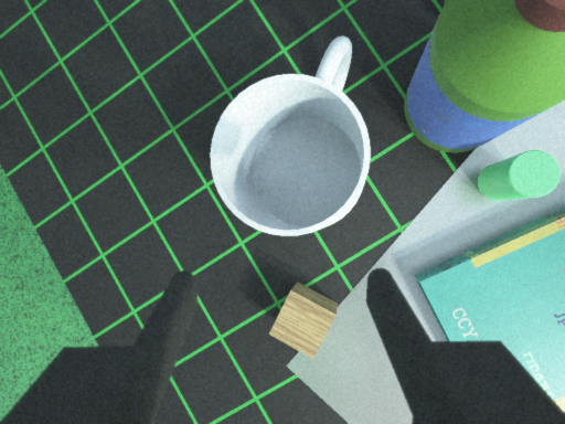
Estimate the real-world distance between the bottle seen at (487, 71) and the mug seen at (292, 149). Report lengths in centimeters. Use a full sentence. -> The bottle seen at (487, 71) and the mug seen at (292, 149) sit about 15 centimeters from each other.
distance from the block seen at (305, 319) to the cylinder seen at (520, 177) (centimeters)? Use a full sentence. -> The 3D distance between the block seen at (305, 319) and the cylinder seen at (520, 177) comes to 15 centimeters.
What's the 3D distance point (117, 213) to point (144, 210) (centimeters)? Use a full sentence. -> Measured in 3D, the distance from point (117, 213) to point (144, 210) is 2 centimeters.
